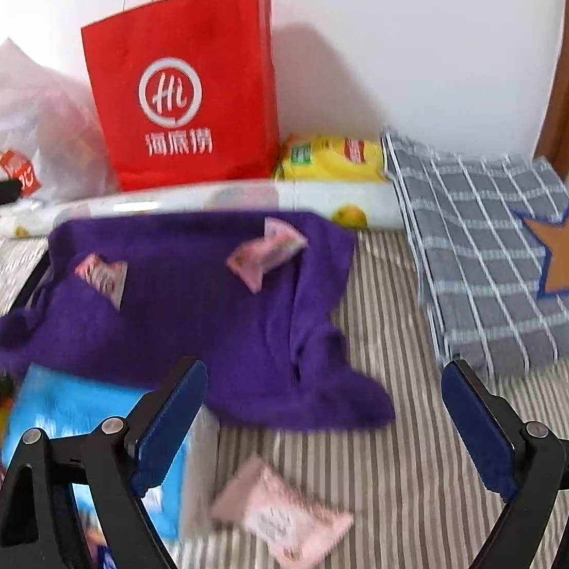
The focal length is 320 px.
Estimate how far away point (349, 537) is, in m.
0.151
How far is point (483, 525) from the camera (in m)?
0.148
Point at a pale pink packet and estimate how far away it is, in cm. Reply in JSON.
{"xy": [255, 257], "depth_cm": 28.3}
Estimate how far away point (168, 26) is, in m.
0.223
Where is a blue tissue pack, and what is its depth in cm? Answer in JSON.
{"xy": [86, 402], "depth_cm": 14.5}
